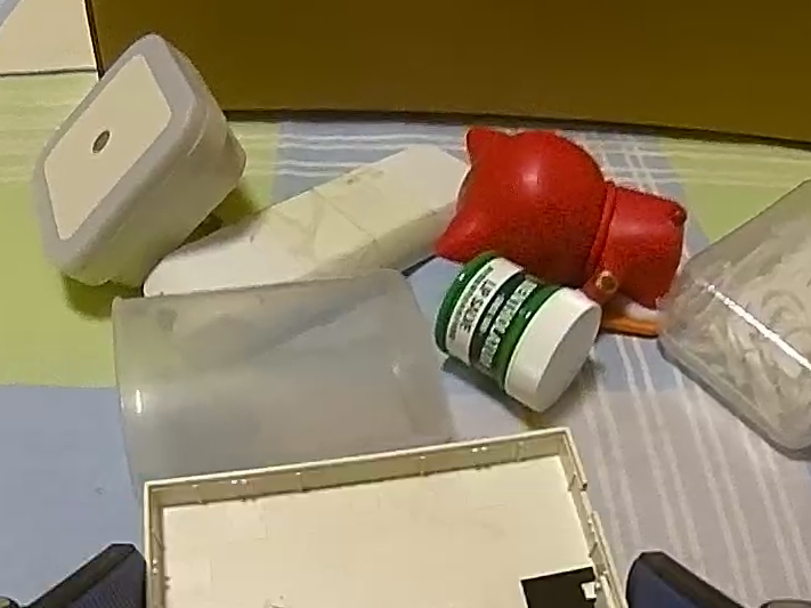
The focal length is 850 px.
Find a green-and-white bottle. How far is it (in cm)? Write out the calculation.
Location: (513, 329)
Endpoints: (448, 289), (581, 367)
Apparent size = sqrt((581 - 448)^2 + (367 - 289)^2) = 154 px
Real size: about 3.8 cm
Depth = focal length * real size / apparent size = 850 * 3.8 / 154 = 21.0 cm
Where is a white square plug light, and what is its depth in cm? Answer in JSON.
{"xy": [126, 169], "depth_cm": 21.7}
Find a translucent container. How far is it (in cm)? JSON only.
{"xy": [274, 363], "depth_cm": 19.4}
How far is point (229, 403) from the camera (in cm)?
18.6
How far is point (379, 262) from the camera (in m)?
0.24
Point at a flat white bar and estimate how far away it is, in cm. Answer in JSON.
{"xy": [319, 226], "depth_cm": 24.1}
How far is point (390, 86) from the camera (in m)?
0.30
